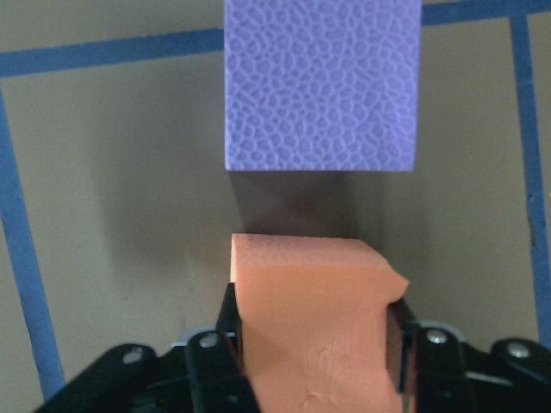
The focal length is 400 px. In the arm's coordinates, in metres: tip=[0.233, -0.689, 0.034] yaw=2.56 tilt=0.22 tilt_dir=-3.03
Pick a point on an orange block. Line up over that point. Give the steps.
Orange block: at (314, 296)
Spot straight below the gripper: (311, 302)
Offset right in the image ~ -0.005 m
Offset up in the image ~ 0.011 m
Image right, in the arm's axes = (cos(yaw), sin(yaw)) = (cos(2.56), sin(2.56)) = (-0.836, 0.549)
Image up, in the arm's axes = (-sin(yaw), cos(yaw)) = (-0.549, -0.836)
Move = offset right * image right + offset up * image up = -0.005 * (-0.836, 0.549) + 0.011 * (-0.549, -0.836) = (-0.002, -0.012) m
New position = tip + move = (0.233, -0.689) + (-0.002, -0.012) = (0.231, -0.701) m
Distance to move = sqrt((-0.002)**2 + (-0.012)**2) = 0.012 m
Lined up already (within 0.02 m)? 0.012 < 0.02, so yes
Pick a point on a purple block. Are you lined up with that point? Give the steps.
Purple block: at (322, 73)
Spot straight below the gripper: (311, 302)
Offset right in the image ~ -0.004 m
Offset up in the image ~ 0.080 m
Image right, in the arm's axes = (cos(yaw), sin(yaw)) = (cos(2.56), sin(2.56)) = (-0.836, 0.549)
Image up, in the arm's axes = (-sin(yaw), cos(yaw)) = (-0.549, -0.836)
Move = offset right * image right + offset up * image up = -0.004 * (-0.836, 0.549) + 0.080 * (-0.549, -0.836) = (-0.041, -0.069) m
New position = tip + move = (0.233, -0.689) + (-0.041, -0.069) = (0.192, -0.758) m
Distance to move = sqrt((-0.041)**2 + (-0.069)**2) = 0.080 m
Lined up (within 0.02 m)? 0.080 >= 0.02, so no
